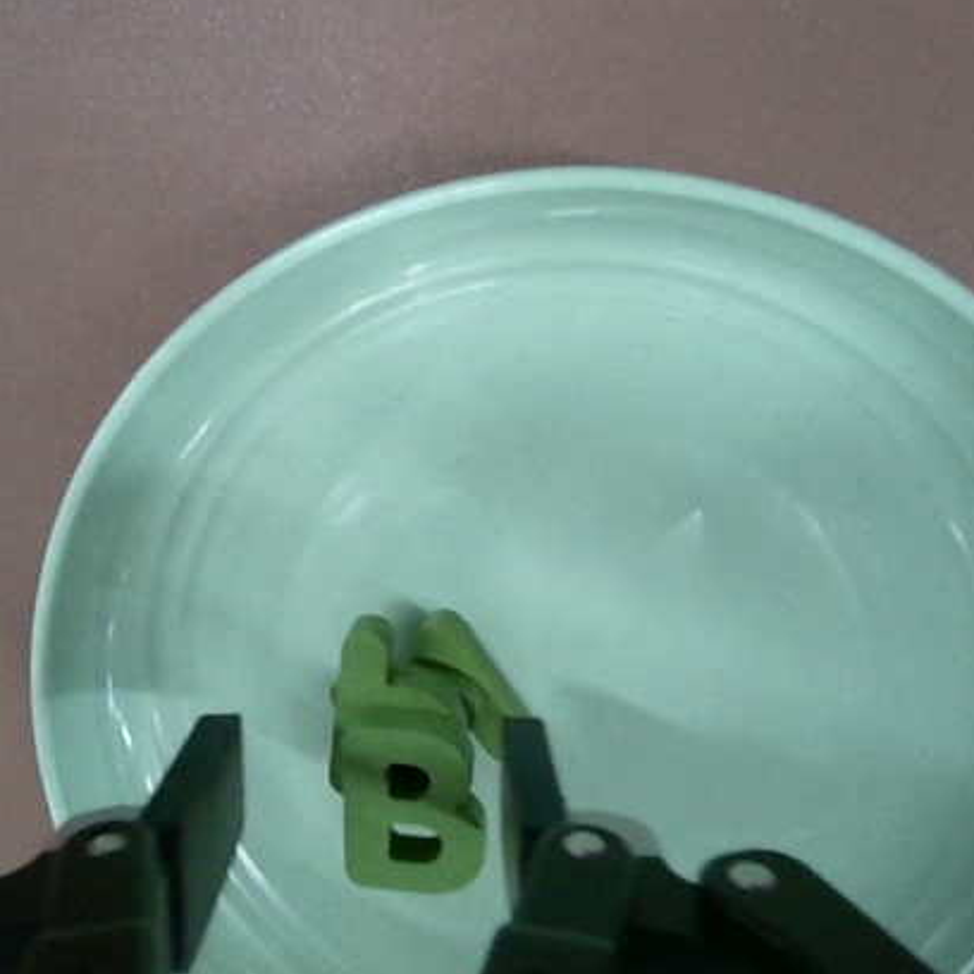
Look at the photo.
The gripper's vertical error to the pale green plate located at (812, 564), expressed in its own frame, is 4.0 centimetres up.
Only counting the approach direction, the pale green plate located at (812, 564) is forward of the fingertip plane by 1.1 centimetres.
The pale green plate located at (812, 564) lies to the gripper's right.
